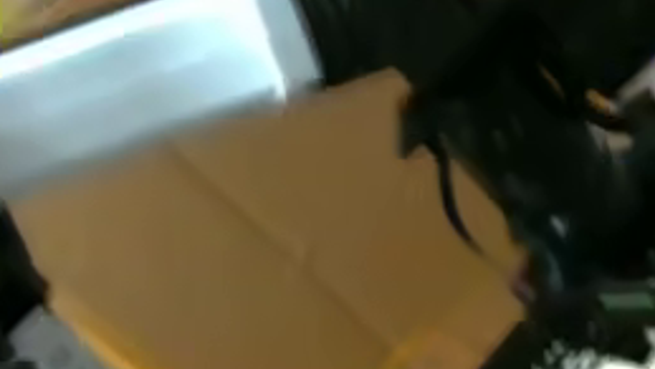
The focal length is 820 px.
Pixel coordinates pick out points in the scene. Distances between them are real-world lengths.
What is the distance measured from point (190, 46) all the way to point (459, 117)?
0.113 meters

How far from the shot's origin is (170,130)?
1.156 feet

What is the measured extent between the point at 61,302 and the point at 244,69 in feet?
2.434

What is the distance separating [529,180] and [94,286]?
764mm

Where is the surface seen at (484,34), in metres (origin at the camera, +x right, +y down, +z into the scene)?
(0.065, -0.062, 0.328)

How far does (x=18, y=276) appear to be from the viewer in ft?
1.357

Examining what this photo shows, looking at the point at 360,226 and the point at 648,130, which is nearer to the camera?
the point at 648,130

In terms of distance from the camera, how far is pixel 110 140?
0.356 metres

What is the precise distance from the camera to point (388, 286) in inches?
41.34

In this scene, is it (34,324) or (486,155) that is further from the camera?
(34,324)

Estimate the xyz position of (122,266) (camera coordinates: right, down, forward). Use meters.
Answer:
(-0.235, 0.094, 1.012)

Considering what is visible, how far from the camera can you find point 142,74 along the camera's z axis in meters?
0.346

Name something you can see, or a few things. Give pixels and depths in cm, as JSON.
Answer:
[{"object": "cardboard-brown panel", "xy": [271, 332], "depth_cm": 103.8}]

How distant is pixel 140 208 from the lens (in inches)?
39.75

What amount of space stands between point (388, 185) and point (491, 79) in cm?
71.4

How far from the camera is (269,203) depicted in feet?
3.375

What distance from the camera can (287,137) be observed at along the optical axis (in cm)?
102.7

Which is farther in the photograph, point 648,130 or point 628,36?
point 648,130
